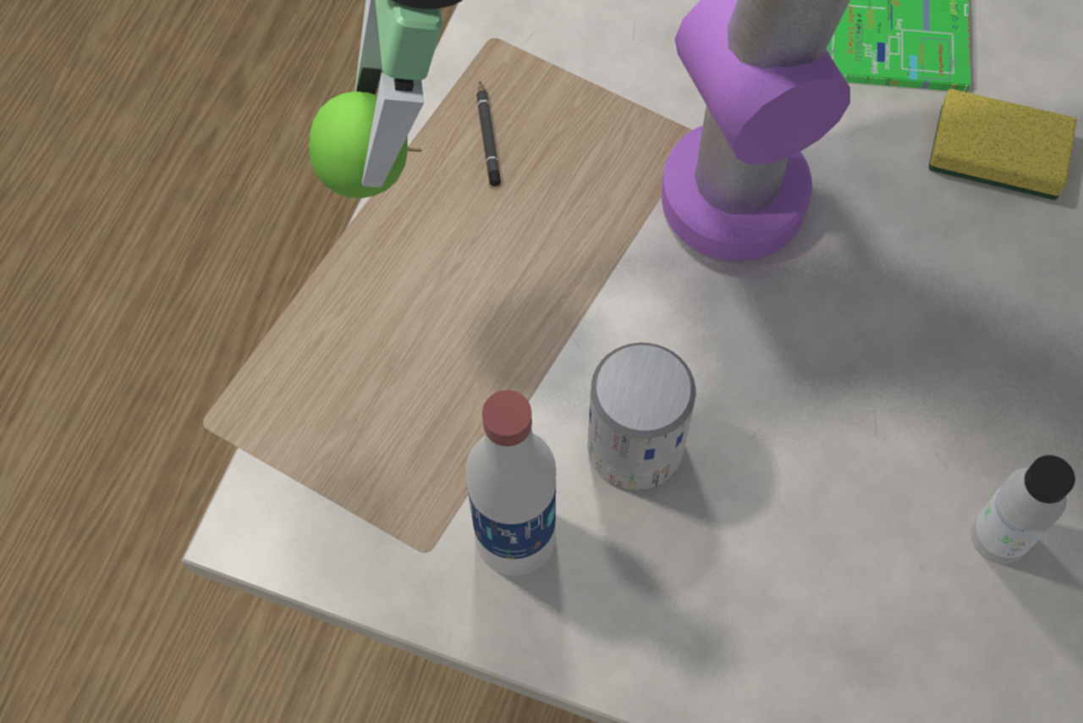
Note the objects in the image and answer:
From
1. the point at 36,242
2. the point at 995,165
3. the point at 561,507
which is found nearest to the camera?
the point at 561,507

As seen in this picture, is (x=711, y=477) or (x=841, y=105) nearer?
(x=841, y=105)

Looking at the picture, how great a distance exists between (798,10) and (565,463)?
377mm

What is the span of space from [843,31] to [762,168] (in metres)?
0.242

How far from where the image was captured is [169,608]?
1.942m

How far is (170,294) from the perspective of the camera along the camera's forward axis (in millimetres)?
2155

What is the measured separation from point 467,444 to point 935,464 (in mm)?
359

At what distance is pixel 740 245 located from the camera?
1138 mm

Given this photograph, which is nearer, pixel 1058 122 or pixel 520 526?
pixel 520 526

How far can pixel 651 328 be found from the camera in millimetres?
1140

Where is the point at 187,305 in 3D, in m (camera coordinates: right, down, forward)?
(-0.534, -0.085, 2.146)

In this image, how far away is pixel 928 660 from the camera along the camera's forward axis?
1.022 m

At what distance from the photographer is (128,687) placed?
189.5cm

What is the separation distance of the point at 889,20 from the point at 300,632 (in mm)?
1137

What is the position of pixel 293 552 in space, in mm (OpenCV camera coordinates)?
(-185, 142, 1061)

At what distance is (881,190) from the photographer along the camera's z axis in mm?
1196

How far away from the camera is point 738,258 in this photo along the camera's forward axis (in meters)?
1.158

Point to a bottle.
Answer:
[512, 488]
